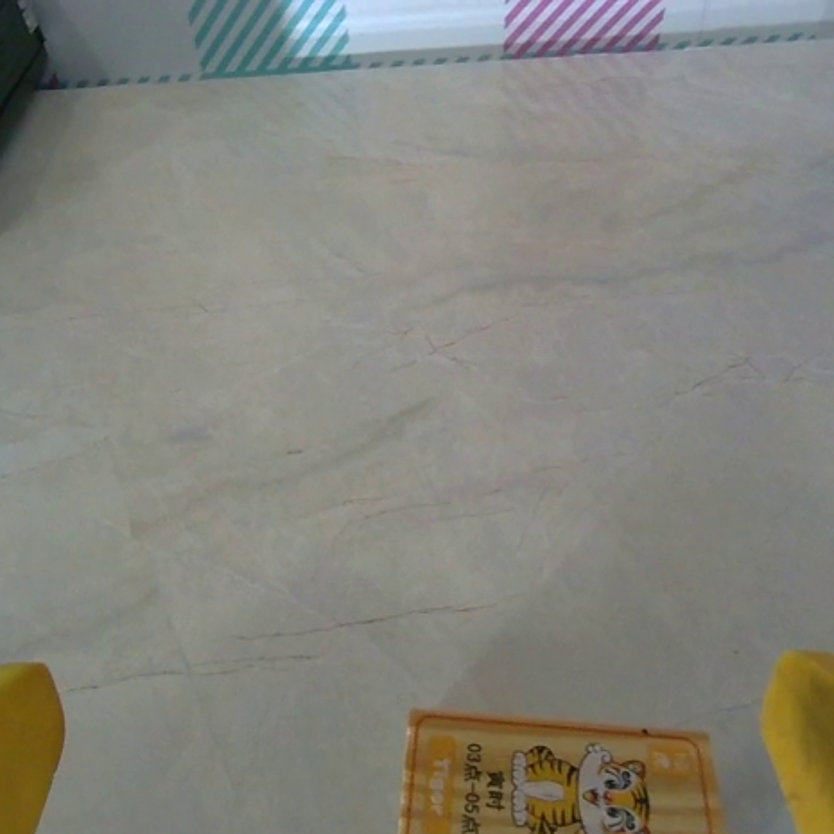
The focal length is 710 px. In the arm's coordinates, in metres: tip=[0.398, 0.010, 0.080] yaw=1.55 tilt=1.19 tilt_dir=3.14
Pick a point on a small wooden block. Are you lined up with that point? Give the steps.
Small wooden block: pixel (497, 788)
Where the gripper would land, going straight down: (423, 811)
Offset right in the picture ≈ 0.015 m
Offset up in the picture ≈ 0.004 m
Picture right, in the arm's axes = (cos(yaw), sin(yaw)) = (cos(1.55), sin(1.55)) = (0.021, 1.000)
Picture up, in the arm's axes = (-sin(yaw), cos(yaw)) = (-1.000, 0.021)
Move = offset right × picture right + offset up × picture up = 0.015 × (0.021, 1.000) + 0.004 × (-1.000, 0.021) = (-0.004, 0.015) m
Target = tip + move = (0.398, 0.010) + (-0.004, 0.015) = (0.394, 0.025) m
Distance to move = √((-0.004)² + 0.015²) = 0.016 m
Lined up (within 0.02 m)? 0.016 < 0.02, so yes
